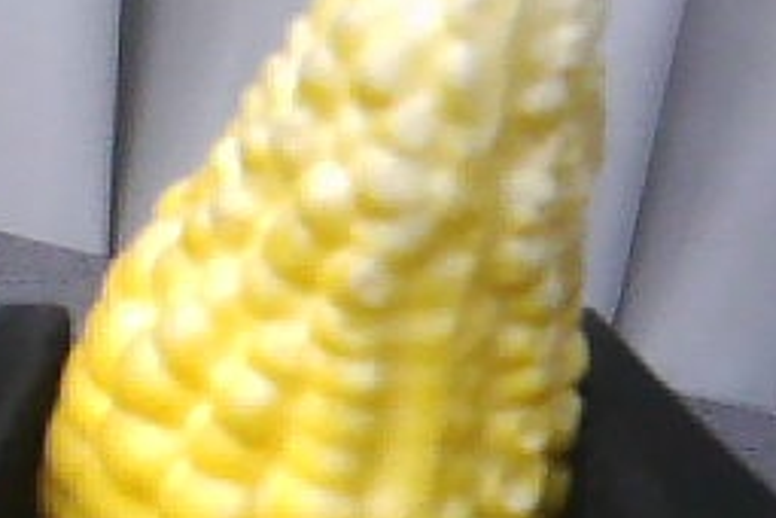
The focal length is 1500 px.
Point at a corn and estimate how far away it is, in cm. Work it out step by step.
Position in the image: (318, 415)
Opposite edges: (86, 326), (579, 375)
Size in pixels = sqrt((579 - 86)^2 + (375 - 326)^2) = 495 px
Actual size ≈ 3.3 cm
Depth = focal length * actual size / size in pixels = 1500 * 3.3 / 495 = 10.0 cm
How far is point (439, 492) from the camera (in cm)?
9.3
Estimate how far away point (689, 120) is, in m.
0.704
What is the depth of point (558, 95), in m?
0.091
